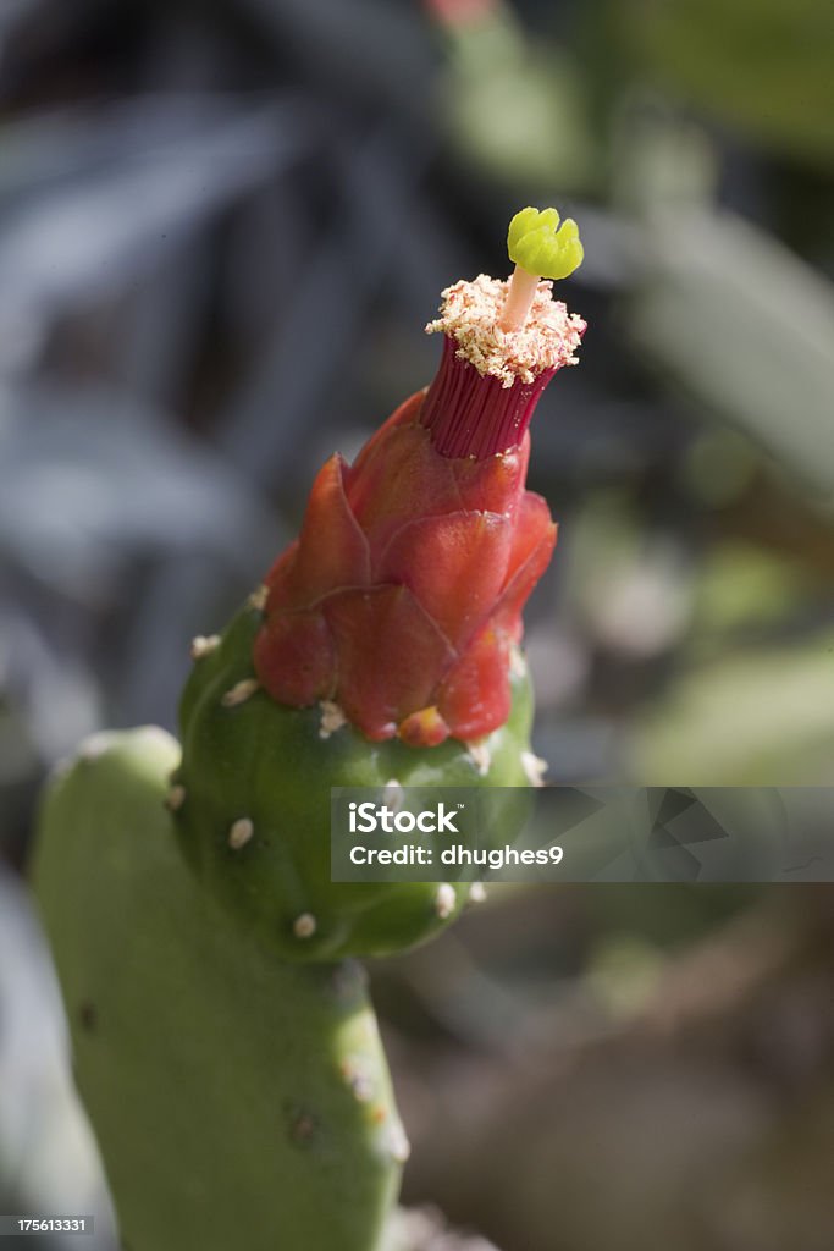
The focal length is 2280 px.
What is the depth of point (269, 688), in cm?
17.9
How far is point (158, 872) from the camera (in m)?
0.203
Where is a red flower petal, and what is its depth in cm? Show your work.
Location: (384, 656)
Edge pixels: (375, 587), (393, 734)
Span in the image = √((393 − 375)² + (734 − 587)²) = 148 px
Physical span ≈ 1.2 cm
Depth = focal length × physical span / span in the image = 2280 × 1.2 / 148 = 18.5 cm
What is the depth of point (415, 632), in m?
0.174
